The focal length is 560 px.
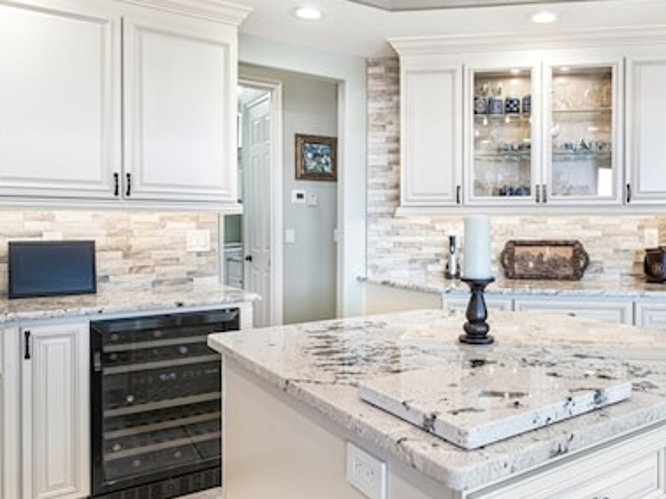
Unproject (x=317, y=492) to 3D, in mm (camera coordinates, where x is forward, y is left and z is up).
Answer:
(1284, 29, -544)

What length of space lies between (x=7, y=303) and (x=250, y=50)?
194 cm

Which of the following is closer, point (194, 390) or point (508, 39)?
point (194, 390)

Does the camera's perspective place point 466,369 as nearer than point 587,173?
Yes

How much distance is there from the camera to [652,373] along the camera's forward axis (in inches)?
48.0

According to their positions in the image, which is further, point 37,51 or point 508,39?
point 508,39

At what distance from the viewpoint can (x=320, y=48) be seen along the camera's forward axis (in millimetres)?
3765

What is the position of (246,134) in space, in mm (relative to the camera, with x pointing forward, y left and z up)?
(5413, 781, 1089)

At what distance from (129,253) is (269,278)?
5.40ft

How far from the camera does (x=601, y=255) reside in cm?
354

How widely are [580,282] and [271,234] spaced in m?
2.48

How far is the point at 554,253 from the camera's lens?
3.57m

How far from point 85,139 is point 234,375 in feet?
5.44

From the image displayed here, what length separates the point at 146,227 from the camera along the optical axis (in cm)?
326

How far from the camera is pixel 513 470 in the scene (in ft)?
2.84

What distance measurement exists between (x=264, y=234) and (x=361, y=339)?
332 cm

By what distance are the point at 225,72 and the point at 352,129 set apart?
3.54 ft

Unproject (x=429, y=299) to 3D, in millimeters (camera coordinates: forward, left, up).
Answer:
(3289, -585, -298)

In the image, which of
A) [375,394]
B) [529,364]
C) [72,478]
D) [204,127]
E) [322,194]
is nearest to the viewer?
[375,394]

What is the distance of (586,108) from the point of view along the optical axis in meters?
3.37

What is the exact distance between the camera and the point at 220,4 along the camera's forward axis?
3033mm

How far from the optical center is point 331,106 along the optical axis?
4.92 meters

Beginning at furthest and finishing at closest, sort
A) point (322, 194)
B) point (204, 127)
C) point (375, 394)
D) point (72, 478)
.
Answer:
point (322, 194)
point (204, 127)
point (72, 478)
point (375, 394)
